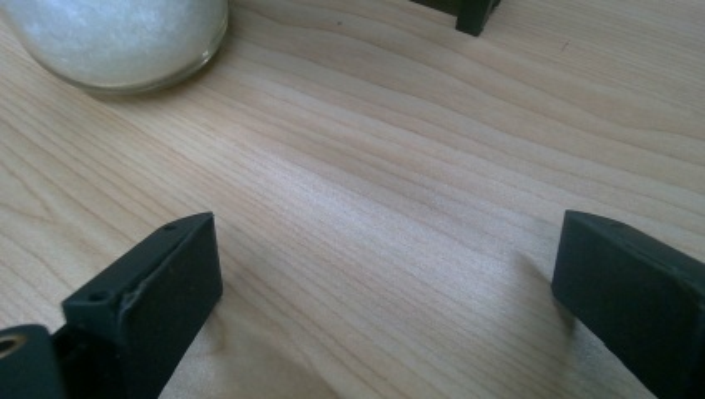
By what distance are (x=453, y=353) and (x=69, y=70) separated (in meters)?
0.11

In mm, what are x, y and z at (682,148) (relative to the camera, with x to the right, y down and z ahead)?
(88, -14, 96)

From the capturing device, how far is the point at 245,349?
0.240 ft

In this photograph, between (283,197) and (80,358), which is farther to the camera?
(283,197)

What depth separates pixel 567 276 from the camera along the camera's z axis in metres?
0.07

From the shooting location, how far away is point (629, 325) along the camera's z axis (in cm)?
5.3

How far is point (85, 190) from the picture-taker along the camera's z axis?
9.0 centimetres

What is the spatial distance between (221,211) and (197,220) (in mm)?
27

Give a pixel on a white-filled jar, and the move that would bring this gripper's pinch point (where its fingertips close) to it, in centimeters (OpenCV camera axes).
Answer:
(117, 39), offset (-6.6, -4.5, -2.6)

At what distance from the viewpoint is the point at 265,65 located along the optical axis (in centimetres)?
11.0

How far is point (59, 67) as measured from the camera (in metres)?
0.09

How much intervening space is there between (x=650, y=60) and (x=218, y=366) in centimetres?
14.8

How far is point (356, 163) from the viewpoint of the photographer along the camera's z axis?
0.09 metres

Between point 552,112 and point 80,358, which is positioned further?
point 552,112

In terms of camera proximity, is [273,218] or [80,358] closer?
[80,358]

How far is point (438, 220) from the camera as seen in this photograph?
0.284 feet

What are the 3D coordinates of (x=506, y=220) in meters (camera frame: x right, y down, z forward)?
(0.037, 0.005, 0.087)
